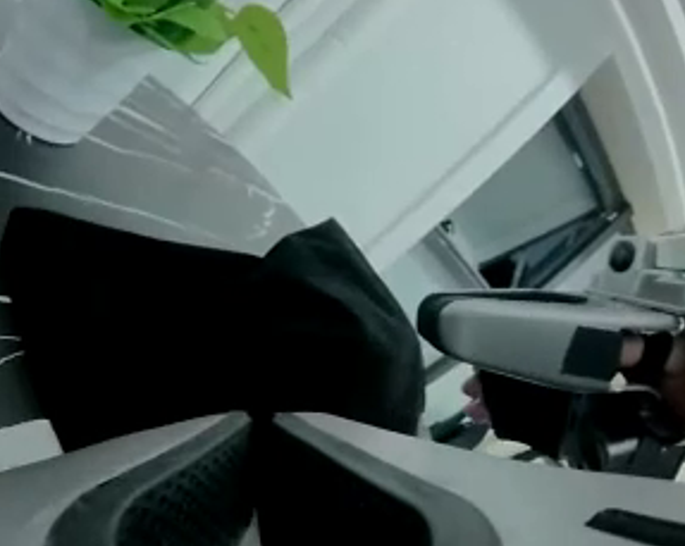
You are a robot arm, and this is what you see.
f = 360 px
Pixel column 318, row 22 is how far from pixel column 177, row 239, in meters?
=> 0.696 meters
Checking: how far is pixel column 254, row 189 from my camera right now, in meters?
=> 0.514 meters
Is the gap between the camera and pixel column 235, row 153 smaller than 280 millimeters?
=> No
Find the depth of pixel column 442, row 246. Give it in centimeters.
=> 166.6 centimeters
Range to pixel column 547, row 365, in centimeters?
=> 13.7 centimeters
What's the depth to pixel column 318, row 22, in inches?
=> 27.3 inches
